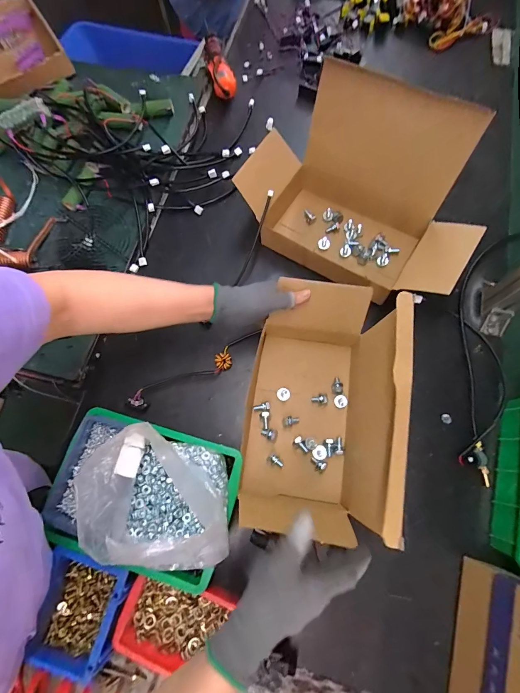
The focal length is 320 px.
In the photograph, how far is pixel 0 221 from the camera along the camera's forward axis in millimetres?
628

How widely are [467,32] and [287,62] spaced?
1.531 ft

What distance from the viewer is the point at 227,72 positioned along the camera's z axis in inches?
29.44

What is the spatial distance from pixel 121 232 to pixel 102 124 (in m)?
0.240

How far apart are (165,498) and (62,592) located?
7.84 inches

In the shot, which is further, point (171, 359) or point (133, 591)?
point (171, 359)

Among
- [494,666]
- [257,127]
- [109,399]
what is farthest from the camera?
[257,127]

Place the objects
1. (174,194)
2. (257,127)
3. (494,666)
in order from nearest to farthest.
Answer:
(494,666) < (174,194) < (257,127)

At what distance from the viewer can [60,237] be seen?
0.634 meters

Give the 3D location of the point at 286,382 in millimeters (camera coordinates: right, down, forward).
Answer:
(45, 61, 542)

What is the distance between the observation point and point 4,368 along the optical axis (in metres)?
0.269

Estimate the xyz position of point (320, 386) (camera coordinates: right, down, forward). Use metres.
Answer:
(0.102, 0.067, 0.535)

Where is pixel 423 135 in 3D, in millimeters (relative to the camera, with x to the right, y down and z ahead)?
(244, -316, 479)

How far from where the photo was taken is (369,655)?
43.1cm

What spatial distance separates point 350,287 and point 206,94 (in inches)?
26.03

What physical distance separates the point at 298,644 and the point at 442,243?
0.636 m

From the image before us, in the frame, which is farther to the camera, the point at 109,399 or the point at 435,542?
the point at 109,399

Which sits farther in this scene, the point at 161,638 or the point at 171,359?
the point at 171,359

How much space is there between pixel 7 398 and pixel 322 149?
4.733ft

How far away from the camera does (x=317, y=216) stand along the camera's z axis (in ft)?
2.104

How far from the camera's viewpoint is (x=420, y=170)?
0.516m

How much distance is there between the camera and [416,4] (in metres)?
0.818

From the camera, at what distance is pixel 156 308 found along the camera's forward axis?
0.415 meters
